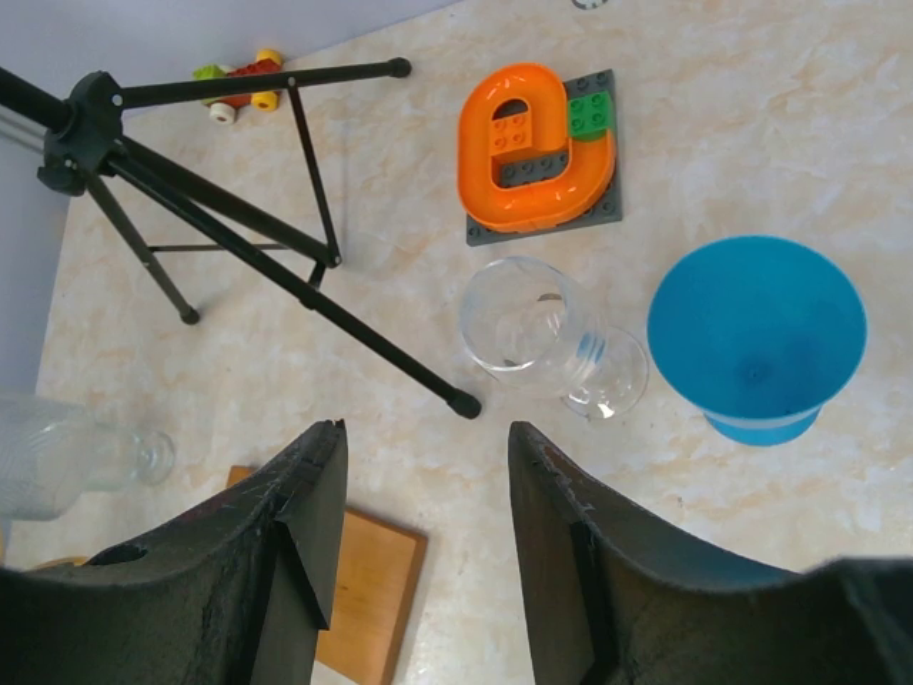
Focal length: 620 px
Question: Is it a move to the right to line the TCP up with the tripod?
Answer: no

Question: camera to the tripod distance pls
Use a full sentence.
Answer: The tripod is at a depth of 349 millimetres.

